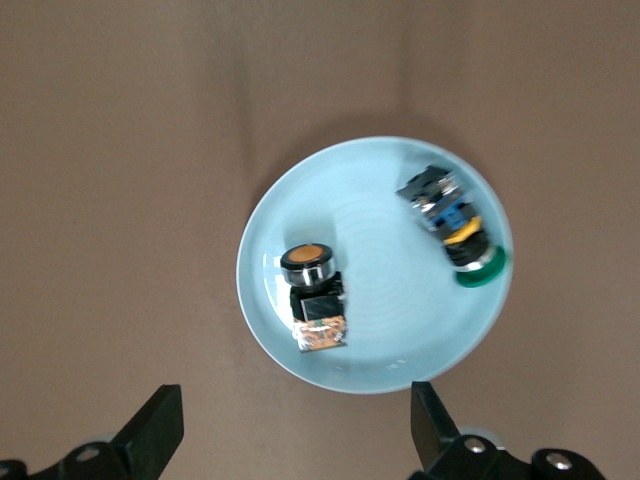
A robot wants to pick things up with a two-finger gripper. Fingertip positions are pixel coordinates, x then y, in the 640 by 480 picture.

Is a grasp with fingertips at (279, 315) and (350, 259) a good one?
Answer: Yes

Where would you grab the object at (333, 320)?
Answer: [[275, 297], [357, 282]]

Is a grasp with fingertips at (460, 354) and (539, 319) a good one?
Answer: No

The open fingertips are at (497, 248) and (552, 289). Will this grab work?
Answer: No

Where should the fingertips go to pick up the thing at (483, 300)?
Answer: [[423, 255], [514, 215]]

